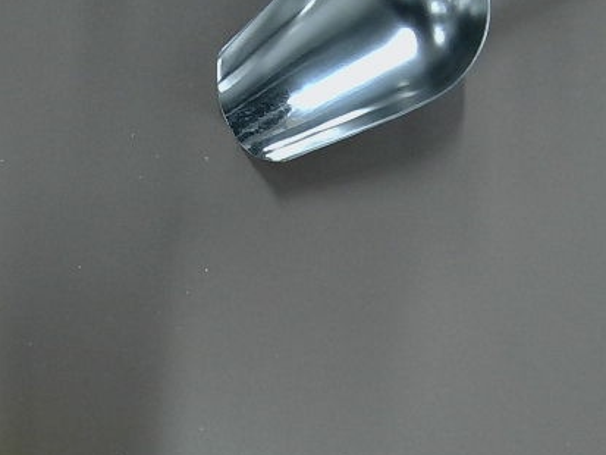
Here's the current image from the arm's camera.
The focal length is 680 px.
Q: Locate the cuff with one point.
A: not in the image
